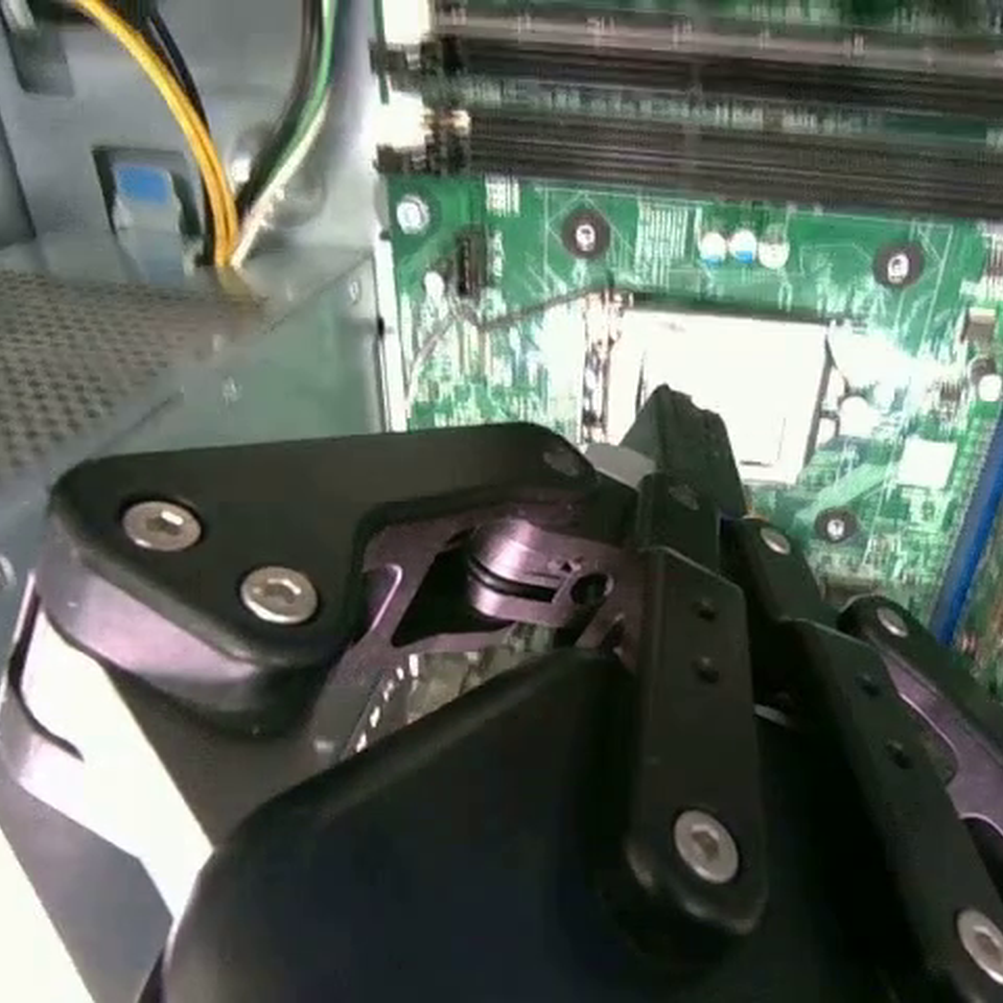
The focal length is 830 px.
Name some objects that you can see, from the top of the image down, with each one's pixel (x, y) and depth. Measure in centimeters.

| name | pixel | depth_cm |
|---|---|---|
| green wire | [316, 101] | 18.7 |
| yellow cable | [224, 220] | 19.0 |

